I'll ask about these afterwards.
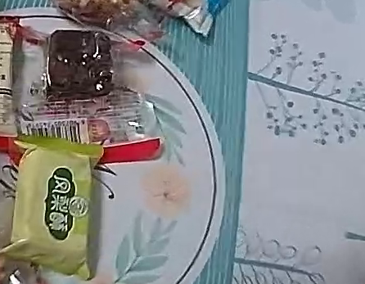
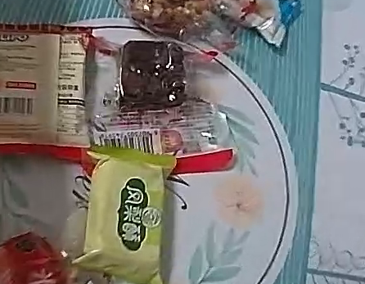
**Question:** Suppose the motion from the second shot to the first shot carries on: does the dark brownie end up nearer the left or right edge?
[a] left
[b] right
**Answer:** [a]

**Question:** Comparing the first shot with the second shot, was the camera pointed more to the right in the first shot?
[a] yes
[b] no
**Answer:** [a]

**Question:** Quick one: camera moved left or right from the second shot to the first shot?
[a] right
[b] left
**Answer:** [a]

